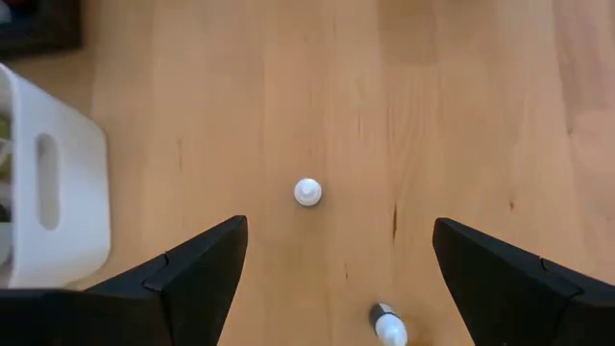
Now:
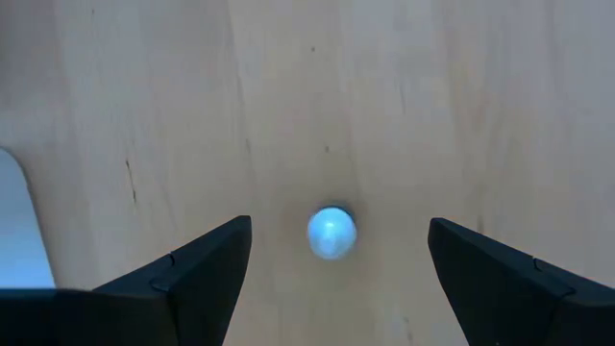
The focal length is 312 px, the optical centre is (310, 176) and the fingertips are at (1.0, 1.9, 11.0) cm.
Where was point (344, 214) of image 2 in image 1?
[317, 181]
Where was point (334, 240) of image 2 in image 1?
[311, 189]
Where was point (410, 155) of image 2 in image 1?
[359, 160]
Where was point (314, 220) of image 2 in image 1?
[300, 181]
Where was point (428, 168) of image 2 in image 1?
[369, 169]
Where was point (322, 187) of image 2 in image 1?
[303, 172]
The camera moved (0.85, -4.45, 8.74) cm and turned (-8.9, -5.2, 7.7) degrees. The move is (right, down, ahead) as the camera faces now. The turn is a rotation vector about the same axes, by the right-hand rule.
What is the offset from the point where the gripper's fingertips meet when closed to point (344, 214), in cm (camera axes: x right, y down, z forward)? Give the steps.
Same point in image 1: (317, 181)
Lens distortion: small
Without the rotation = (317, 181) rotated by (8.9, 5.2, -7.7) degrees = (343, 129)
Shift in y = 129 - 214 = -85 px
Pixels from centre = 129 - 176 = -47 px
Depth = (focal length × move down - pixels from centre × move ahead) / shift = (312 × (-4.45) - (-47) × 8.74) / (-85) = (-1388.4 - (-410.78)) / (-85) = -977.62 / (-85) = 11.5 cm
Right of the camera = (x - centre x) × depth / focal length = (344 - 310) × 11.5 / 312 = 1.3 cm
Down from the camera = (y - centre y) × depth / focal length = (214 - 176) × 11.5 / 312 = 1.4 cm
Offset = (right, down, depth) - fingertips = (1.3, 1.4, 11.5) - (1.0, 1.9, 11.0) = (0.3, -0.5, 0.5) cm
Between the fingers? maybe
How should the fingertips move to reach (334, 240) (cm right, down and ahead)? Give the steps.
Same point in image 1: (311, 189)
Lens distortion: small
Without the rotation = (311, 189) rotated by (8.9, 5.2, -7.7) degrees = (338, 138)
Shift in y = 138 - 240 = -102 px
Pixels from centre = 138 - 176 = -38 px
Depth = (focal length × move down - pixels from centre × move ahead) / shift = (312 × (-4.45) - (-38) × 8.74) / (-102) = (-1388.4 - (-332.12)) / (-102) = -1056.28 / (-102) = 10.4 cm
Right of the camera = (x - centre x) × depth / focal length = (334 - 310) × 10.4 / 312 = 0.8 cm
Down from the camera = (y - centre y) × depth / focal length = (240 - 176) × 10.4 / 312 = 2.1 cm
Offset = (right, down, depth) - fingertips = (0.8, 2.1, 10.4) - (1.0, 1.9, 11.0) = (-0.2, 0.2, -0.6) cm
Between the fingers? yes
